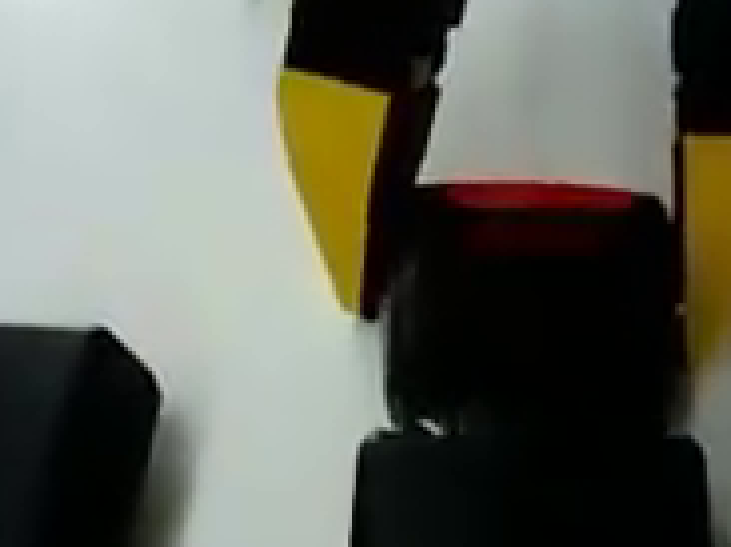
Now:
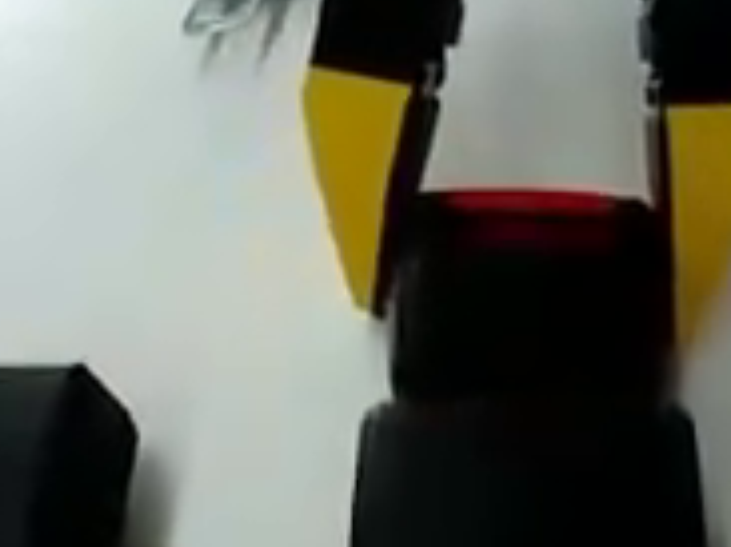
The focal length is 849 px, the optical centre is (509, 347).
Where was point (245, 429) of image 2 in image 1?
[272, 394]
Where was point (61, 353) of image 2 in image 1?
[84, 314]
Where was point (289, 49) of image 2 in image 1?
out of view
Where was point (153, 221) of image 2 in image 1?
[191, 166]
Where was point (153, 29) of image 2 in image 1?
out of view
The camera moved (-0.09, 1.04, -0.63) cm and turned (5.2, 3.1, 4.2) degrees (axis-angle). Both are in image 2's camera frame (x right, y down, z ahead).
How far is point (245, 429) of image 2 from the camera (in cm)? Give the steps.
In image 1: (272, 394)
Lens distortion: too large to triangulate
Depth by eye ≈ 15.7 cm
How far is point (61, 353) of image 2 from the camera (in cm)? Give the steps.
In image 1: (84, 314)
Lens distortion: too large to triangulate
Depth by eye ≈ 16.6 cm
